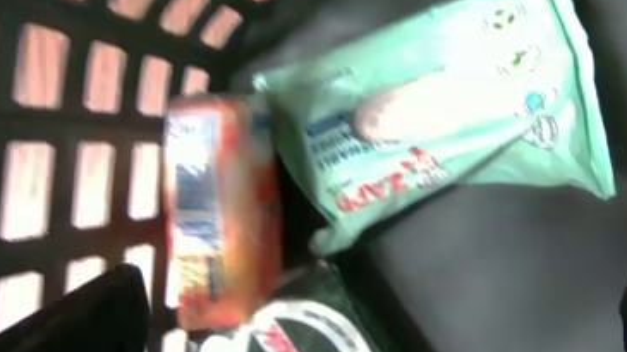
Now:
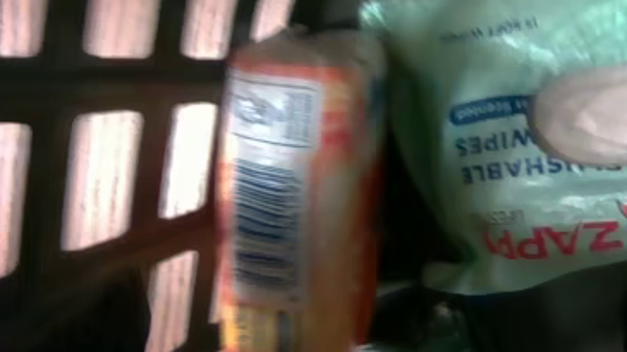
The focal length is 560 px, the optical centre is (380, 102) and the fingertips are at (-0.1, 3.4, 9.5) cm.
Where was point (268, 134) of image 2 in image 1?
[190, 144]
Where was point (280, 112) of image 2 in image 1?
[196, 130]
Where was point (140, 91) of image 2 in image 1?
[114, 133]
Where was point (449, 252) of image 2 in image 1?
[318, 219]
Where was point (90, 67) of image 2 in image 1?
[85, 115]
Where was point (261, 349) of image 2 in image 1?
[200, 287]
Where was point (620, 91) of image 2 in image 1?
[398, 100]
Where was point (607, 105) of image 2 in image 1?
[391, 108]
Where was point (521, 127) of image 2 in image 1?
[346, 130]
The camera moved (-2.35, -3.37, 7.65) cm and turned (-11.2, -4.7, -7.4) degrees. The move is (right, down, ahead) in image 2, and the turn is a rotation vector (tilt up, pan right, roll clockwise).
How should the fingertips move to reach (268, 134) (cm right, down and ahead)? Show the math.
In image 1: (190, 144)
Lens distortion: small
With the camera's turn undone = (190, 144) rotated by (11.2, 4.7, 7.4) degrees = (242, 13)
Parallax in y = 13 - 134 = -121 px
Pixels from centre = 13 - 102 = -89 px
Depth = (focal length * move down - pixels from centre * move ahead) / parallax = (560 * (-3.37) - (-89) * 7.65) / (-121) = (-1887.2 - (-680.85)) / (-121) = -1206.35 / (-121) = 10.0 cm
Right of the camera = (x - centre x) * depth / focal length = (268 - 380) * 10.0 / 560 = -2.0 cm
Down from the camera = (y - centre y) * depth / focal length = (134 - 102) * 10.0 / 560 = 0.6 cm
From the fingertips = (right, down, depth) - fingertips = (-2.0, 0.6, 10.0) - (-0.1, 3.4, 9.5) = (-1.9, -2.8, 0.5) cm
If I closed now, would that point be between the fingertips? no
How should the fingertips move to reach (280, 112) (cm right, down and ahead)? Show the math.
In image 1: (196, 130)
Lens distortion: small
With the camera's turn undone = (196, 130) rotated by (11.2, 4.7, 7.4) degrees = (249, 0)
Parallax in y = 0 - 112 = -112 px
Pixels from centre = 0 - 102 = -102 px
Depth = (focal length * move down - pixels from centre * move ahead) / parallax = (560 * (-3.37) - (-102) * 7.65) / (-112) = (-1887.2 - (-780.3)) / (-112) = -1106.9 / (-112) = 9.9 cm
Right of the camera = (x - centre x) * depth / focal length = (280 - 380) * 9.9 / 560 = -1.8 cm
Down from the camera = (y - centre y) * depth / focal length = (112 - 102) * 9.9 / 560 = 0.2 cm
From the fingertips = (right, down, depth) - fingertips = (-1.8, 0.2, 9.9) - (-0.1, 3.4, 9.5) = (-1.7, -3.2, 0.4) cm
If I closed now, would that point be between the fingertips? no
